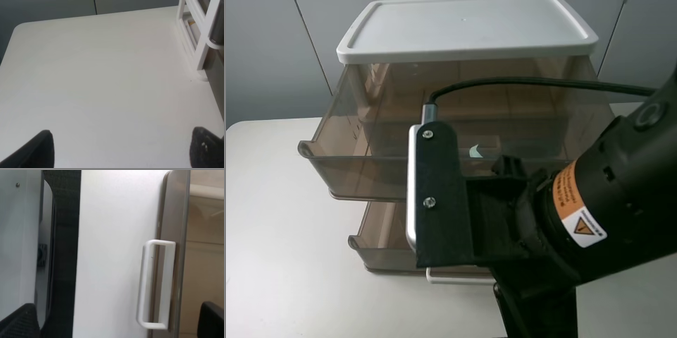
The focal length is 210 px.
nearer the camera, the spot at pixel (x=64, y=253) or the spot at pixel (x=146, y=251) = The spot at pixel (x=146, y=251).
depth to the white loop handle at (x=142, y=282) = 23 cm.
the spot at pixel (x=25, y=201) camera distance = 42 cm.
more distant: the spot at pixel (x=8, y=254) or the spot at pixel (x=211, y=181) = The spot at pixel (x=8, y=254).
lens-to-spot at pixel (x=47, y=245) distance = 59 cm.
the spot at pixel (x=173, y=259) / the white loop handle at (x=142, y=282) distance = 4 cm.
